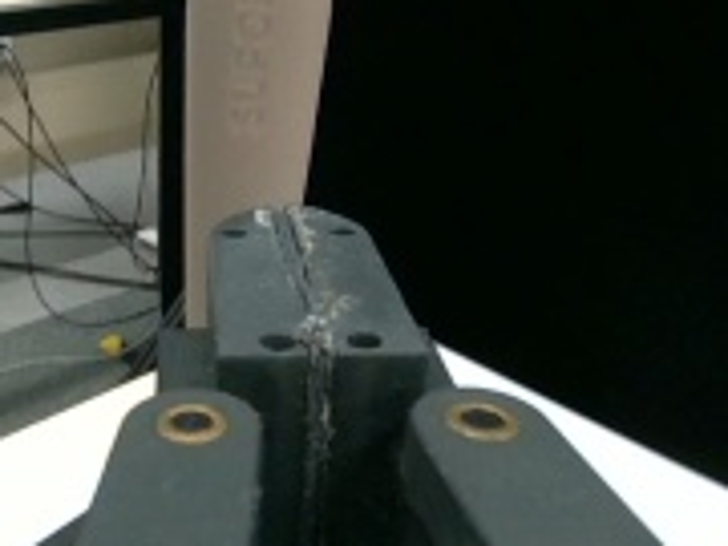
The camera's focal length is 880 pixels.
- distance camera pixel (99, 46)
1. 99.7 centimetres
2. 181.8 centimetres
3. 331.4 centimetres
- 2
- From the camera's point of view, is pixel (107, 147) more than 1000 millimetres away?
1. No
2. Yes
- 2
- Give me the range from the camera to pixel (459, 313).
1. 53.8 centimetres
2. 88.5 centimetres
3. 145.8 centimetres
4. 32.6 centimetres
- 3
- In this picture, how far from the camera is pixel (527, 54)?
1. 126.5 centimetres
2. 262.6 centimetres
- 1
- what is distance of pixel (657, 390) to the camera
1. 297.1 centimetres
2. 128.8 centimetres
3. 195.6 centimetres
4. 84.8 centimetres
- 2
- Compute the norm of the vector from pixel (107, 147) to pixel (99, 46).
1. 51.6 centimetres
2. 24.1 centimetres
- 2
